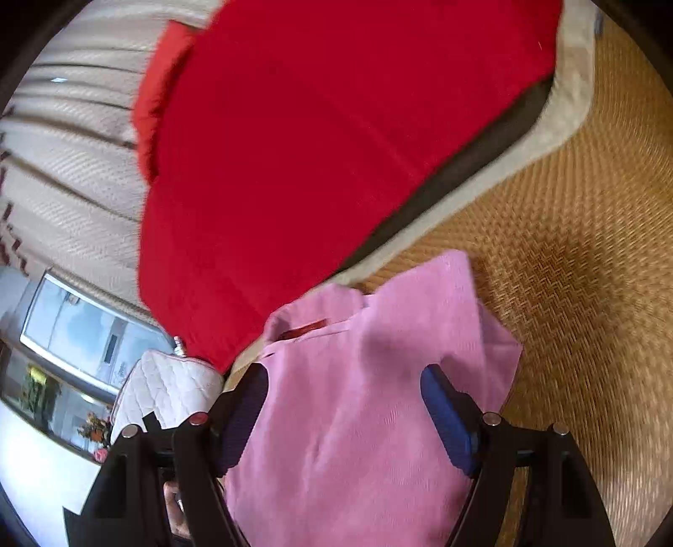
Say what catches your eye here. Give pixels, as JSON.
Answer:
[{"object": "window", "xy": [80, 333]}]

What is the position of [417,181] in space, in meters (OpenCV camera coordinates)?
(0.106, -0.146, 0.309)

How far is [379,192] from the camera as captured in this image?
34.0cm

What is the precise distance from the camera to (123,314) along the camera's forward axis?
104.6 cm

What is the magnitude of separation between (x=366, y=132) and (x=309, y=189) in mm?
132

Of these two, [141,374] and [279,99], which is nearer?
[279,99]

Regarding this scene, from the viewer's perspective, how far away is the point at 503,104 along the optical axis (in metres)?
0.205

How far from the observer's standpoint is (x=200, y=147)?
16.88 inches

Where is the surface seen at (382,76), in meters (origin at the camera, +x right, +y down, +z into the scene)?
(0.058, -0.283, 0.248)

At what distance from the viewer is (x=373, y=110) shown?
0.279 meters

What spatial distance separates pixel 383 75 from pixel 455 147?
0.449ft

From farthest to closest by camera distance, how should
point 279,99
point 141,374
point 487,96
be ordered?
1. point 141,374
2. point 279,99
3. point 487,96

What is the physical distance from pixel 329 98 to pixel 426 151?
0.513 feet

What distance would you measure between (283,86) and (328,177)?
0.175 m

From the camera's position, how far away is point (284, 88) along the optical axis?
0.304 meters

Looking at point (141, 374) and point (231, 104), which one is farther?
point (141, 374)

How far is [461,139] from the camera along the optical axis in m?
0.256

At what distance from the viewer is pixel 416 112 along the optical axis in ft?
0.853
